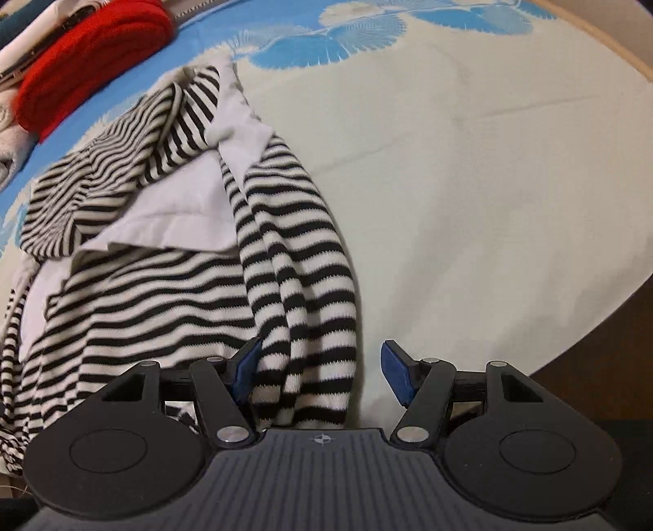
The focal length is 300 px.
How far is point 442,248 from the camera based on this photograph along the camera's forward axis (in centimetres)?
17.9

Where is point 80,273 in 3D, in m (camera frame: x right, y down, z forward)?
(-0.221, -0.002, 0.212)

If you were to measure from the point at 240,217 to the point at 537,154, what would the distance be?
240 millimetres

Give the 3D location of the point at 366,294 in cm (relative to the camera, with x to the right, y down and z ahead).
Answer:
(2.4, 1.1, 17.8)

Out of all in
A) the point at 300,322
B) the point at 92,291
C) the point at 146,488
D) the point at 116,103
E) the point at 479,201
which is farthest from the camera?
the point at 116,103

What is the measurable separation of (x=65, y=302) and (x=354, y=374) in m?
0.26

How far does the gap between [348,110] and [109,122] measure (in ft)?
1.63

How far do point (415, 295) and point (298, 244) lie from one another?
0.07 m

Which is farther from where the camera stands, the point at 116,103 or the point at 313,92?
the point at 116,103

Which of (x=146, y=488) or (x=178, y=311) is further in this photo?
(x=178, y=311)

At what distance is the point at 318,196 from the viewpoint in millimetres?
197

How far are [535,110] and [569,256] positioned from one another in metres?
0.17

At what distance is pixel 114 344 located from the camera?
0.19m

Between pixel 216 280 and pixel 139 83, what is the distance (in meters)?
0.63

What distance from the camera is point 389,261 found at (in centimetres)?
18.3

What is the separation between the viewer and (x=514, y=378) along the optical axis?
7.5 centimetres

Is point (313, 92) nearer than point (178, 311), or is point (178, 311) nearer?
point (178, 311)

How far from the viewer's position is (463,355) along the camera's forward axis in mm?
150

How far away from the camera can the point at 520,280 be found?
158 millimetres

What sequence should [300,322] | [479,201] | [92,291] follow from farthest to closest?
[92,291] → [479,201] → [300,322]

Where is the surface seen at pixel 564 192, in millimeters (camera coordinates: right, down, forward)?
(182, -64, 174)

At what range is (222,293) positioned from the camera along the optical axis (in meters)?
0.19

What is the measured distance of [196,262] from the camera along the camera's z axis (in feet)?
0.67
